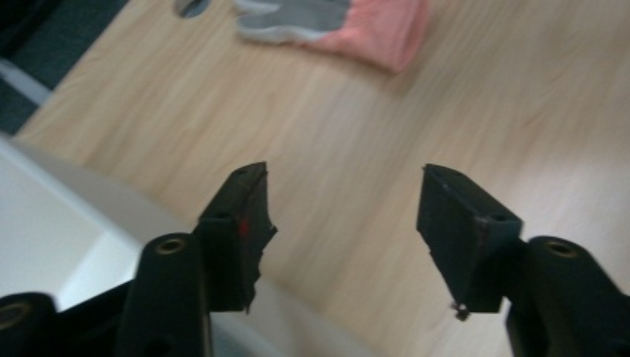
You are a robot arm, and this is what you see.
Query: What's the range from the camera to the glove at (349, 23) in inches?
Result: approx. 11.6 in
Query: What's the range from the camera to the spot at (361, 271) in inches?
Result: approx. 10.3 in
Query: What's the range from the camera to the spot at (592, 131) in inches?
Result: approx. 10.5 in
Query: What's the range from the camera to the spot at (232, 152) in inches?
Result: approx. 12.4 in
Query: What's the range from the camera to the spot at (18, 274) in inches?
Result: approx. 9.9 in
